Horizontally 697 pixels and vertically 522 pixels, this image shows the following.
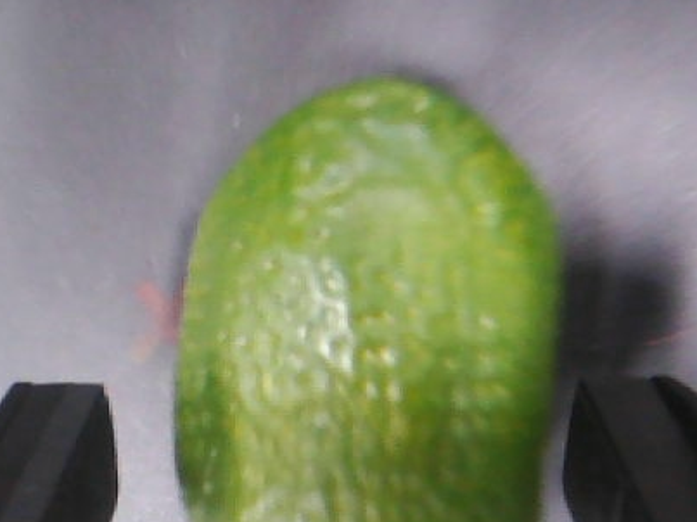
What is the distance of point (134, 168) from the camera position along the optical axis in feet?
0.47

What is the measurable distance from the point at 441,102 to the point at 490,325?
0.03m

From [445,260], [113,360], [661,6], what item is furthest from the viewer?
[113,360]

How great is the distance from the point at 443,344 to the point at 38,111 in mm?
84

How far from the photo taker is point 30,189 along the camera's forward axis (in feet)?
0.48

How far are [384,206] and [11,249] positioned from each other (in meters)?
0.08

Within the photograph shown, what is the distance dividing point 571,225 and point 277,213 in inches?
2.20

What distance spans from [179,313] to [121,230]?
0.057 feet

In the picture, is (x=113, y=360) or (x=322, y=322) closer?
(x=322, y=322)

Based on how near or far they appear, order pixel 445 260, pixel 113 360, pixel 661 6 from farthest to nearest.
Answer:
1. pixel 113 360
2. pixel 661 6
3. pixel 445 260

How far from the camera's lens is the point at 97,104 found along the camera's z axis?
5.57 inches

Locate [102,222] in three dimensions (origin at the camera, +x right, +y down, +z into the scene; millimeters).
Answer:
(-42, -7, 145)

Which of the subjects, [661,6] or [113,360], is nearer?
[661,6]

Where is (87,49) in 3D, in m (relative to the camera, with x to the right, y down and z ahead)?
(-0.043, -0.035, 0.140)

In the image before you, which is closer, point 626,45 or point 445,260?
point 445,260

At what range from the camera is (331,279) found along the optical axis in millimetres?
99

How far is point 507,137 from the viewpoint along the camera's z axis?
135 mm

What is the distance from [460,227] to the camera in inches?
3.97

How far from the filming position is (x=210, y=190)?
0.467ft

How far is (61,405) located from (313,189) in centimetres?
4.2

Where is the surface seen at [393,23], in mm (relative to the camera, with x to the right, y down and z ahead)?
(7, -38, 134)

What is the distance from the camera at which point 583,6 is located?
13.1 centimetres

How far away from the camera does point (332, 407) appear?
10.5 centimetres
